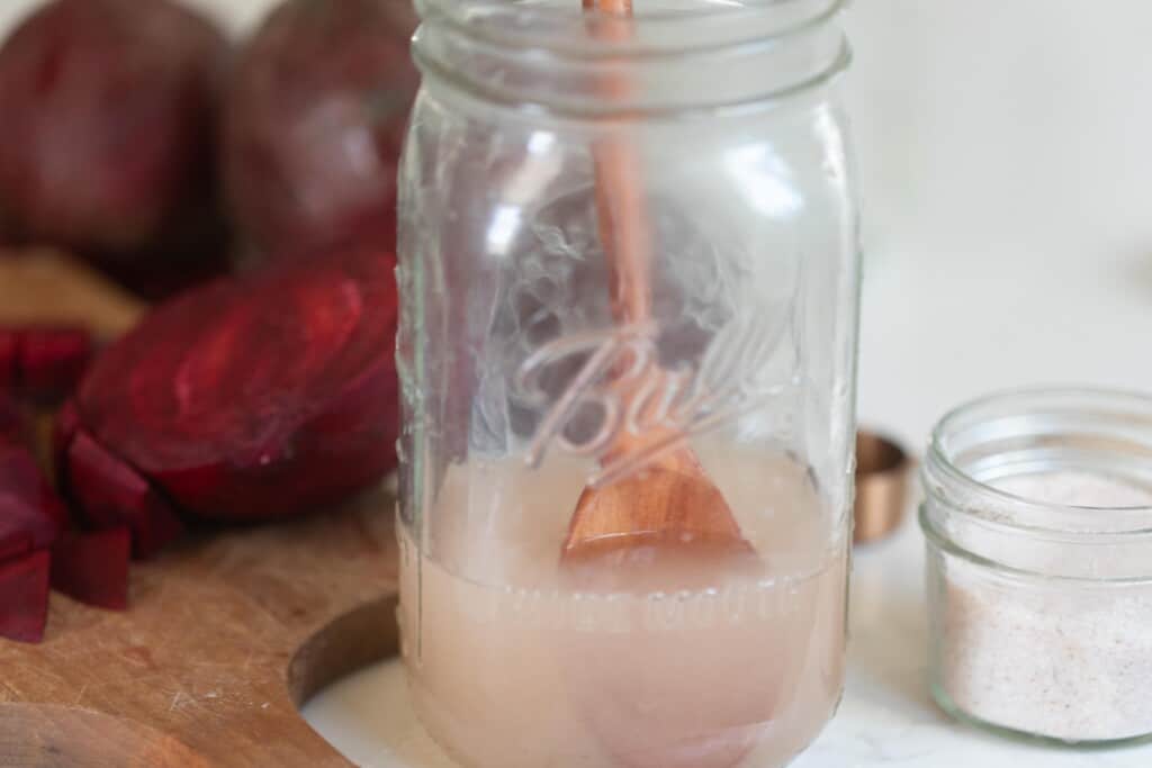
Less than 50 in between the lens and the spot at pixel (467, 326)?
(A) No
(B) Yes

B

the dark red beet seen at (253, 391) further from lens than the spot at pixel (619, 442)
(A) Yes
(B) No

A

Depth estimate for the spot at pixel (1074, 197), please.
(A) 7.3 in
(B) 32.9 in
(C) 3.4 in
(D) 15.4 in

B

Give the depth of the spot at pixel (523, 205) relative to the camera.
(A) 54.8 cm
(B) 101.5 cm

A

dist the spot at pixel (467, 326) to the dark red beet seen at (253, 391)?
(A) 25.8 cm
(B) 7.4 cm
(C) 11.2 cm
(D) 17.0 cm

C

